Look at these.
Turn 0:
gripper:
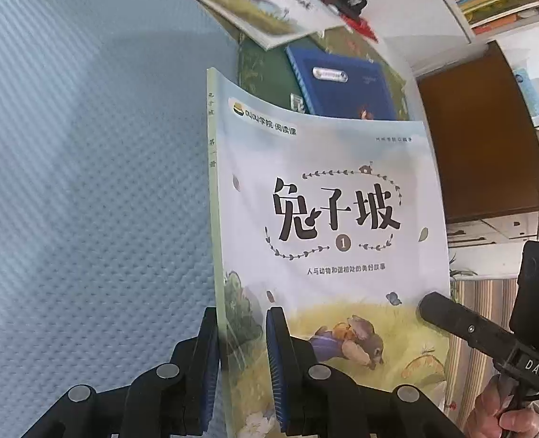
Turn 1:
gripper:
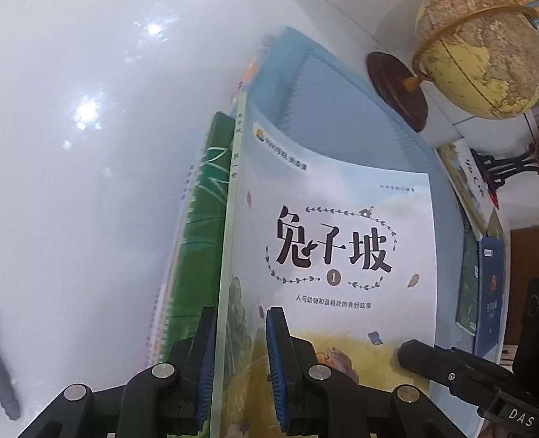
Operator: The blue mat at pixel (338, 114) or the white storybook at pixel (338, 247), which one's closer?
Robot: the white storybook
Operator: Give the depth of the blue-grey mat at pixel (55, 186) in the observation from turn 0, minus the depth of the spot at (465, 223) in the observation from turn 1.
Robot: -10.9 in
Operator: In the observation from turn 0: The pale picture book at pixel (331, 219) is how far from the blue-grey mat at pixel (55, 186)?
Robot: approx. 6.4 in
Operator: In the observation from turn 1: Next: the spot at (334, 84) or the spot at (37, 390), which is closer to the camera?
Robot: the spot at (37, 390)
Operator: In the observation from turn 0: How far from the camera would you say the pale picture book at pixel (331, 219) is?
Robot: approx. 6.5 in
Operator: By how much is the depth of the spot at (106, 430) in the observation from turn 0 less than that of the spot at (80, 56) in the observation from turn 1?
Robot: 4.6 in
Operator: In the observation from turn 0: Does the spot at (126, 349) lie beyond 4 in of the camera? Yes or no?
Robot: yes
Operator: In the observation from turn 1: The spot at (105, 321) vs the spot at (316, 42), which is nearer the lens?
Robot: the spot at (105, 321)
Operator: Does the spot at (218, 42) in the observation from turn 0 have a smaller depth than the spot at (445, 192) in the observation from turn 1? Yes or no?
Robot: yes
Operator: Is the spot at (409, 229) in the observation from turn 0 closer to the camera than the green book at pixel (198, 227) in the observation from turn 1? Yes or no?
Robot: no
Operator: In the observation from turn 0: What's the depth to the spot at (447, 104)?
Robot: approx. 21.9 in
